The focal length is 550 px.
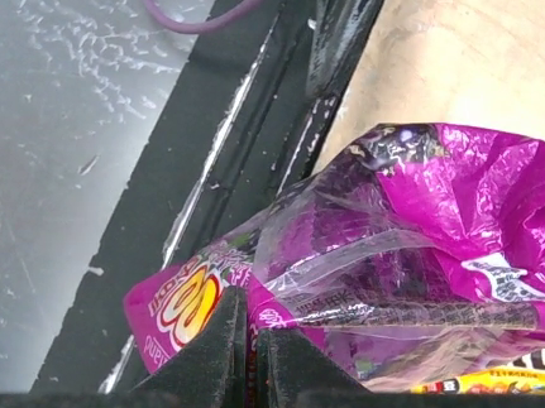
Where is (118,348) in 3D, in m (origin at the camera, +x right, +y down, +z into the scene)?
(-0.102, 0.096, 0.356)

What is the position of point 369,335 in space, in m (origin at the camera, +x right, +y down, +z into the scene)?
(0.023, 0.031, 0.126)

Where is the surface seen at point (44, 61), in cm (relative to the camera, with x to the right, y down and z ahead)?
(-17.1, -10.6, 41.3)

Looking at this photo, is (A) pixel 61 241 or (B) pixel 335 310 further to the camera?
(A) pixel 61 241

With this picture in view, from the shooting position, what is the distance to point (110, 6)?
41.8cm

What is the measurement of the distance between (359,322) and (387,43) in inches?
12.35

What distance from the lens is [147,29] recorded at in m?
0.410

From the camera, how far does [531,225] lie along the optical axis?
0.143m

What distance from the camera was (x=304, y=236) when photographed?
14.0 centimetres

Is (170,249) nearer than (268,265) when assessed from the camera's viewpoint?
No

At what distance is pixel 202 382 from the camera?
0.080 m

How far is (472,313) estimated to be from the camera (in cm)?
13.3

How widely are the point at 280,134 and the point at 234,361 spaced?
0.989 feet

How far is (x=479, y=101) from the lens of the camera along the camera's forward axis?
382 millimetres

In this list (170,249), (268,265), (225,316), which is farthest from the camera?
(170,249)

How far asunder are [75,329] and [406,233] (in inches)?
11.31

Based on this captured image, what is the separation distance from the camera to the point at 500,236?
0.146 m

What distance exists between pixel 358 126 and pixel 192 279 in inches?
9.39

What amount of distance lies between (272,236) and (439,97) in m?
0.275

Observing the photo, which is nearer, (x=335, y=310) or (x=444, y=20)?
(x=335, y=310)

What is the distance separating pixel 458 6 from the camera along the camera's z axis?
15.73 inches

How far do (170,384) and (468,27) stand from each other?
0.381 m

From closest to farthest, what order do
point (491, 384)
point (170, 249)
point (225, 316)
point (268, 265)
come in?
point (225, 316) → point (268, 265) → point (491, 384) → point (170, 249)
